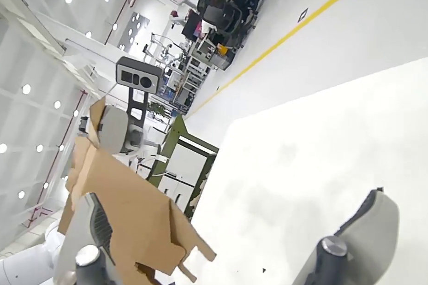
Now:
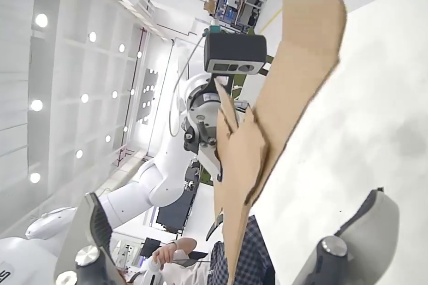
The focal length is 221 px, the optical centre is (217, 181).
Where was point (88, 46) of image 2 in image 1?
[19, 97]
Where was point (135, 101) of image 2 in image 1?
[63, 157]
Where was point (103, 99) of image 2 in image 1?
[23, 152]
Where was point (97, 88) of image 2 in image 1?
[19, 139]
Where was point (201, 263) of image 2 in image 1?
out of view
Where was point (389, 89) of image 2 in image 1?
[269, 172]
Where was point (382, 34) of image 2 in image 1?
[266, 132]
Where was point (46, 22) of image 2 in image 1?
out of view
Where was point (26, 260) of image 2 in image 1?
out of view
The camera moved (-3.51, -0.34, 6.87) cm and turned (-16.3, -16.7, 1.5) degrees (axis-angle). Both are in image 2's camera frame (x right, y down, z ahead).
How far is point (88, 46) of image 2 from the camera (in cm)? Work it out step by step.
Same point in image 1: (19, 97)
Lens distortion: too large to triangulate
Depth: about 507.8 cm
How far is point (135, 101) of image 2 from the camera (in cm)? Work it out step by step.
Same point in image 1: (63, 157)
Lens distortion: small
With the camera's turn undone = (63, 157) rotated by (16.3, 16.7, -1.5) degrees = (137, 101)
Parallax in x = 137 - 135 = 2 px, too small to triangulate
Depth: about 724.4 cm
